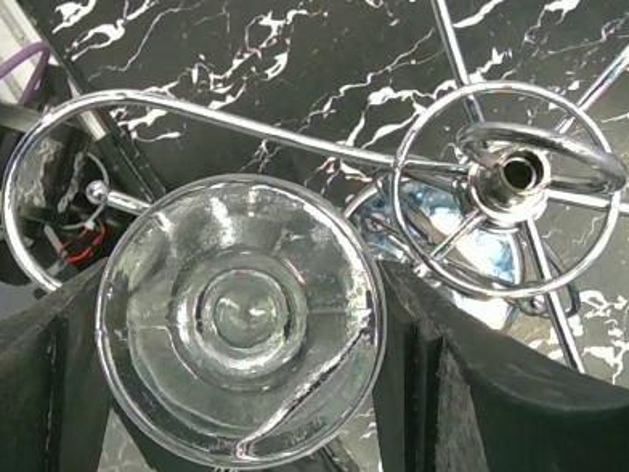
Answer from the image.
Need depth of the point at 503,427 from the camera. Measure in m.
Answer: 0.066 m
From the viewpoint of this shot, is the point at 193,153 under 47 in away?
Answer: yes
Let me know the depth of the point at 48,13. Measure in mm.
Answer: 536 mm
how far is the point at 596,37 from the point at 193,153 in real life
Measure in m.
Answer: 0.328 m
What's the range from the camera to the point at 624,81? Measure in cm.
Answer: 48.1 cm
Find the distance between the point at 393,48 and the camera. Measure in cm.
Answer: 50.1 cm
